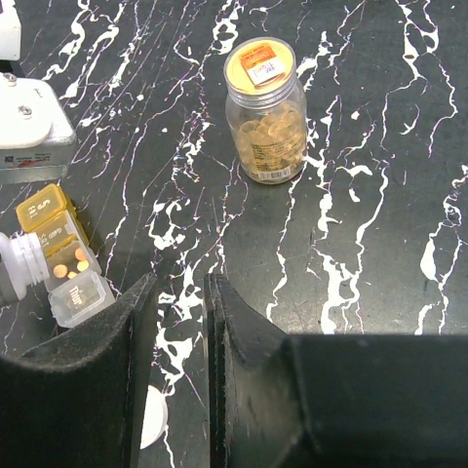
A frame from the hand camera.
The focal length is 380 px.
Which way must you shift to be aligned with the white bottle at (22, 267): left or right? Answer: From what I can see, left.
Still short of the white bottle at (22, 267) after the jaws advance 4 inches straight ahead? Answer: no
